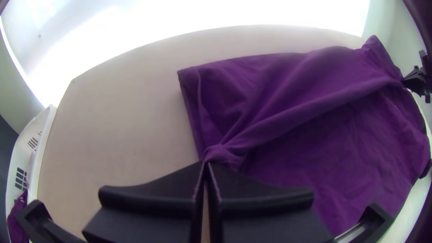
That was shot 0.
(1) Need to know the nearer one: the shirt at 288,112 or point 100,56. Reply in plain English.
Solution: The closer one is the shirt at 288,112.
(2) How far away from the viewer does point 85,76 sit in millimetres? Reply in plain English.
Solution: About 286 mm from the camera.
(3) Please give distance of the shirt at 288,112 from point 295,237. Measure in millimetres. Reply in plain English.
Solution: Close to 130 mm.
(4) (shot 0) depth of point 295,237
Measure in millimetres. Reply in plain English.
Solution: 28 mm, roughly.
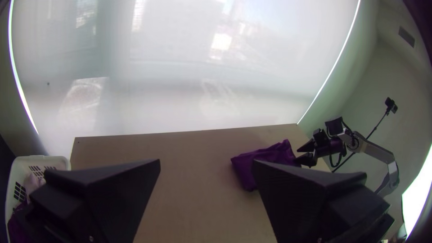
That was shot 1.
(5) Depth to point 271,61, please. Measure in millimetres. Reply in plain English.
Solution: Roughly 664 mm.
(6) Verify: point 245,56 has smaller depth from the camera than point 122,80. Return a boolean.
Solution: False
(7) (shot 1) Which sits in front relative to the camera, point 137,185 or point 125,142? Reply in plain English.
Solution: Point 137,185 is closer.
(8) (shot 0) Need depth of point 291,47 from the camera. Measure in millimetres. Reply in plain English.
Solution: 248 mm or so.
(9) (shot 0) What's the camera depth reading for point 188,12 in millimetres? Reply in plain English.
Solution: 379 mm from the camera.
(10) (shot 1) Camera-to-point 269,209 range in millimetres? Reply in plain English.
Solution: Close to 79 mm.
